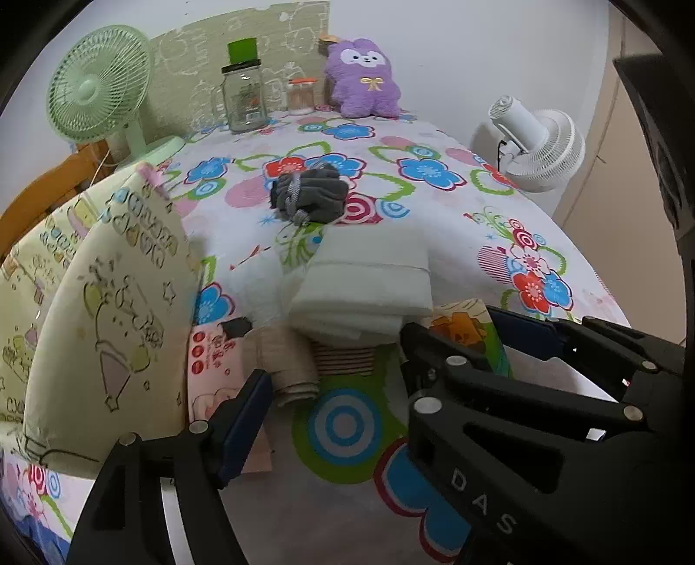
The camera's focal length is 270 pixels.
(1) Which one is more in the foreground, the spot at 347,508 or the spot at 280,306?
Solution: spot at 347,508
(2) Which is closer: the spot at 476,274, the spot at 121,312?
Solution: spot at 121,312
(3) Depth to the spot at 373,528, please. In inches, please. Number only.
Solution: 3.6
